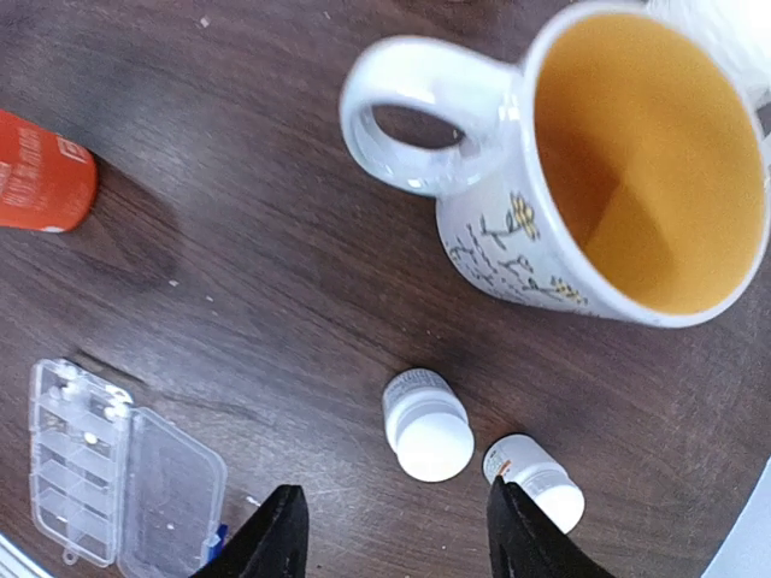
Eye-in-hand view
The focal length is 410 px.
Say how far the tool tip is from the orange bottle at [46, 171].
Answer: The orange bottle at [46, 171] sits 202 millimetres from the gripper's fingertips.
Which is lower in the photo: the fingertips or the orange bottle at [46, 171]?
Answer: The fingertips are lower in the photo.
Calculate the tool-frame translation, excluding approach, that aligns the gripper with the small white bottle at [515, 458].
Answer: The sideways and vertical offset from the gripper's axis to the small white bottle at [515, 458] is 57 millimetres to the right and 59 millimetres down.
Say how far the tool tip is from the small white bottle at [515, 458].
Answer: The small white bottle at [515, 458] sits 105 millimetres from the gripper's fingertips.
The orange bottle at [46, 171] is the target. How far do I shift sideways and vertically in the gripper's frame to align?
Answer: To line the gripper up with the orange bottle at [46, 171] in its own frame, it should move 164 millimetres to the left and 80 millimetres up.
